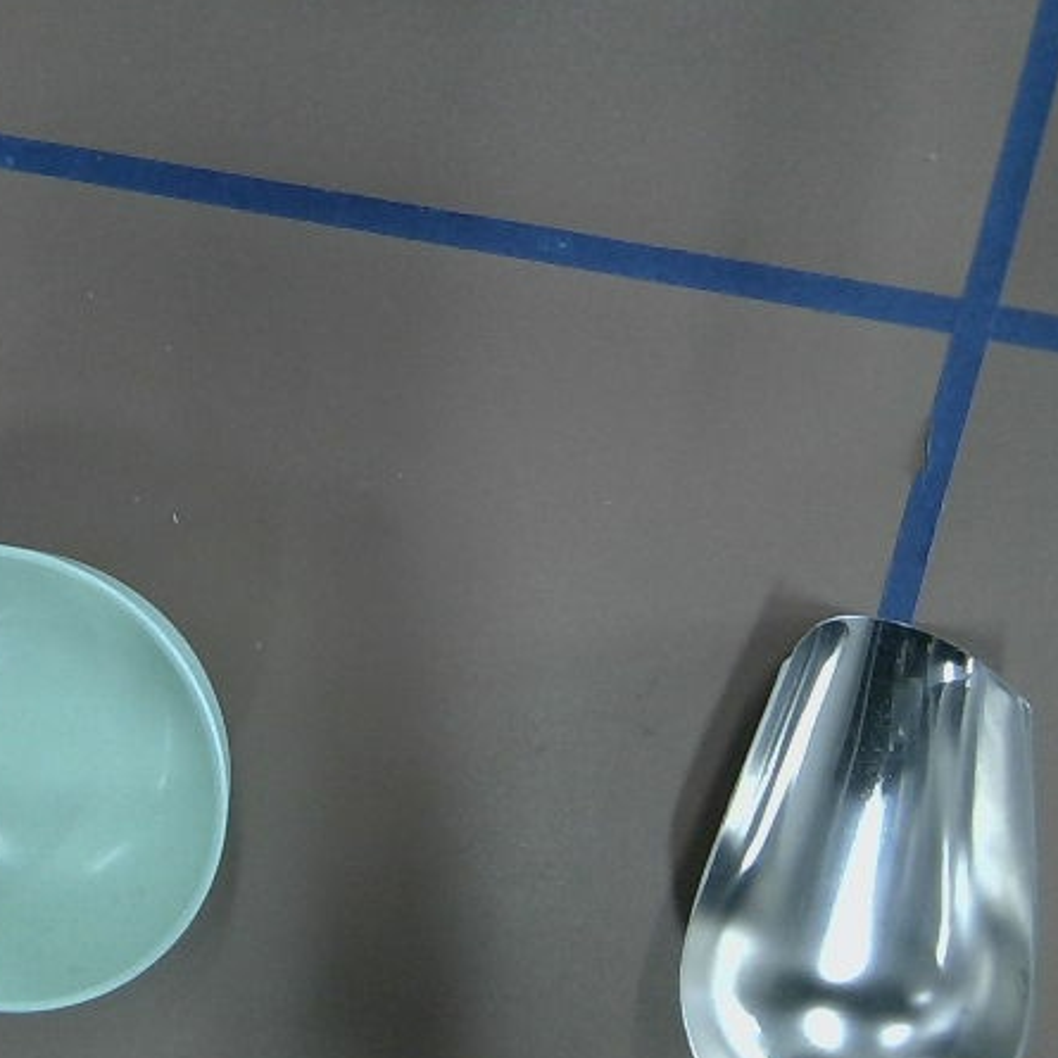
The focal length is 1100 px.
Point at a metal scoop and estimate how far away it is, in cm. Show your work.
Position in the image: (859, 904)
Endpoints: (704, 873), (1037, 873)
Size in the image = 1037 - 704 = 333 px
Real size ~ 9.4 cm
Depth = focal length * real size / size in the image = 1100 * 9.4 / 333 = 31.1 cm
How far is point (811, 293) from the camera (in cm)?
31.3
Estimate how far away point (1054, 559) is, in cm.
31.6
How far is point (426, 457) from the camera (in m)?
0.332
